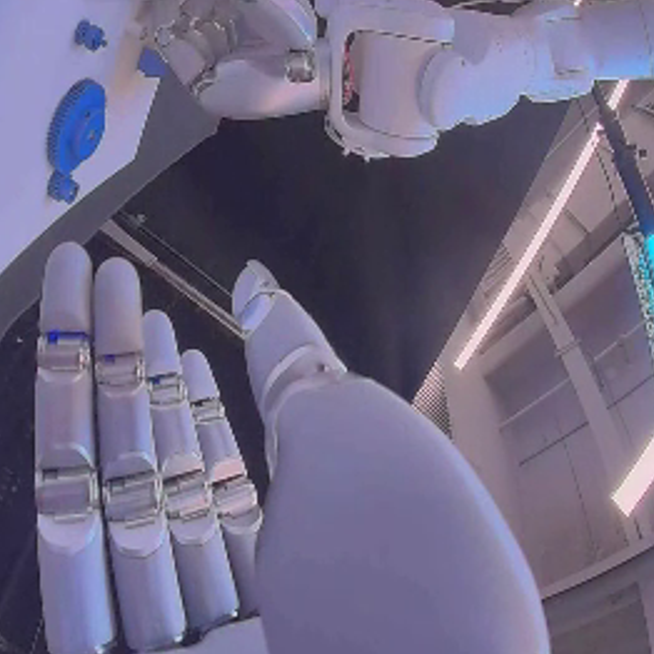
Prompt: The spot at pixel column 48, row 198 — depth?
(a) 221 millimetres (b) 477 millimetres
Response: a

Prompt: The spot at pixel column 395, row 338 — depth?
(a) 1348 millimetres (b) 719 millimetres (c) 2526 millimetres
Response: a

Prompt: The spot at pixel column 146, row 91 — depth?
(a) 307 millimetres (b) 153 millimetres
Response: a

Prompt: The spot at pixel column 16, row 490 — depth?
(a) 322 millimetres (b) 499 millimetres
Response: b

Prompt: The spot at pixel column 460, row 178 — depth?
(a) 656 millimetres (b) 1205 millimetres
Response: b

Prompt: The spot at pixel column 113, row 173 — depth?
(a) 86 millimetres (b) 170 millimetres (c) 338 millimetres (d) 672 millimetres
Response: c

